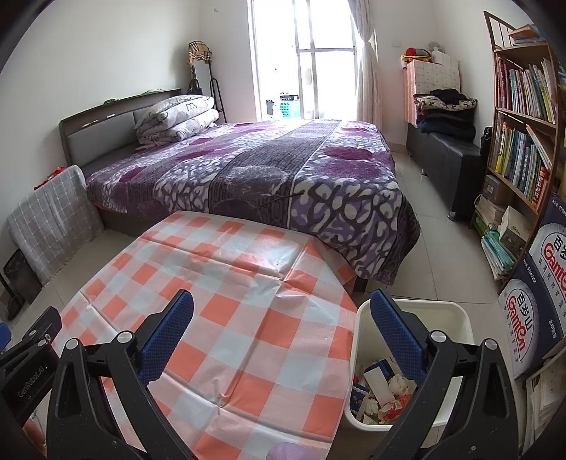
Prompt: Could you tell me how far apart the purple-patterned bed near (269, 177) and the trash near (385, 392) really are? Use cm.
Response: 62.6cm

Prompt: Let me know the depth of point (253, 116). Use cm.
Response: 249.3cm

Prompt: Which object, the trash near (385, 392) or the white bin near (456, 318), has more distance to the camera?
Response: The trash

